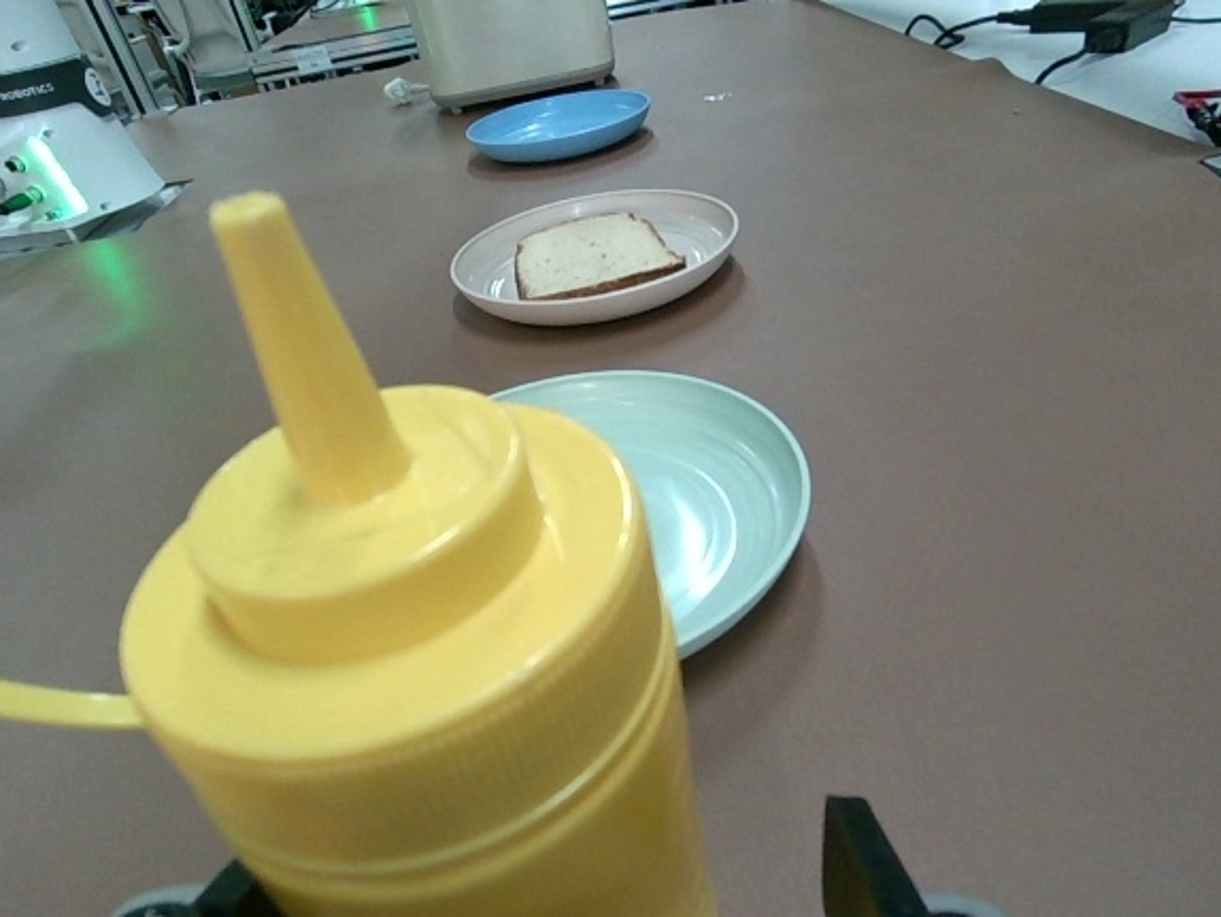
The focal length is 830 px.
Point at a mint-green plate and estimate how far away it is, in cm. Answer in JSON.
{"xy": [713, 490], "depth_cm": 35.3}
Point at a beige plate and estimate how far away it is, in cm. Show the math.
Location: (692, 267)
Edge pixels: (453, 284), (737, 232)
Span in pixels = √((737 − 453)² + (284 − 232)²) = 289 px
True span ≈ 19.2 cm
Depth = focal length × true span / span in pixels = 830 × 19.2 / 289 = 55.1 cm
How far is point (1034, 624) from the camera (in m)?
0.280
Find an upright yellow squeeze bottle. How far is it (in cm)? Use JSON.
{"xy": [426, 724], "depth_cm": 7.6}
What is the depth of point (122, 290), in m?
0.710
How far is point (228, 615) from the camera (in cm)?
8.2
